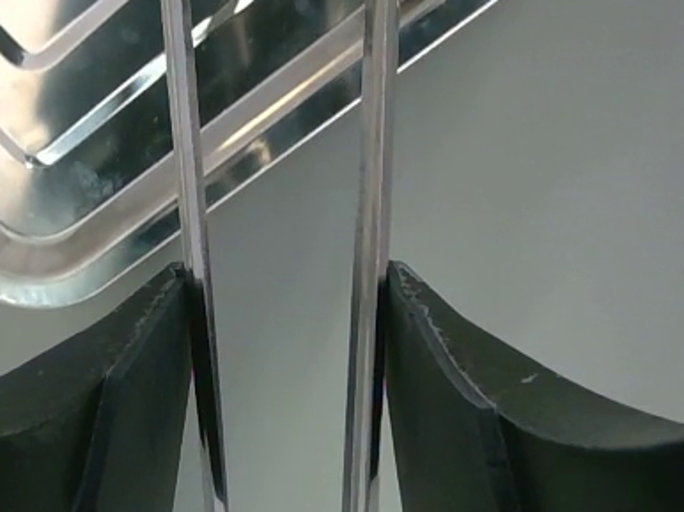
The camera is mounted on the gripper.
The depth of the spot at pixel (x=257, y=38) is 19.8 centimetres.
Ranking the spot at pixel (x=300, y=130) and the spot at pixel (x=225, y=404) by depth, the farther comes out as the spot at pixel (x=225, y=404).
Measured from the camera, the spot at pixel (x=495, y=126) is 21.8 centimetres away.
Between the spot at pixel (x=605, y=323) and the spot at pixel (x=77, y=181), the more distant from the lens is the spot at pixel (x=605, y=323).
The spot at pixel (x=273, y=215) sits 22.6 centimetres from the camera.
